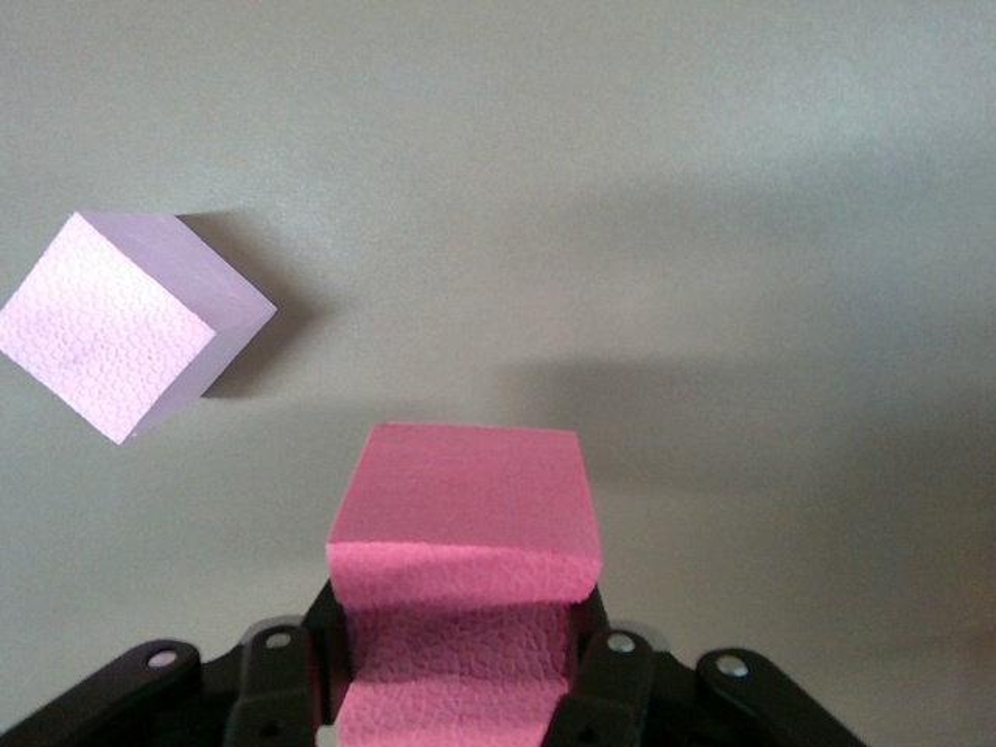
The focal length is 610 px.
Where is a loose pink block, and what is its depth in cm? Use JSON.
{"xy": [117, 324], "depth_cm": 20.9}
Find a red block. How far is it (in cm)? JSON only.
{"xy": [464, 514], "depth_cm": 13.2}
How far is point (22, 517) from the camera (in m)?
0.299
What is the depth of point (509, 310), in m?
0.269
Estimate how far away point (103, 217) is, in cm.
20.9
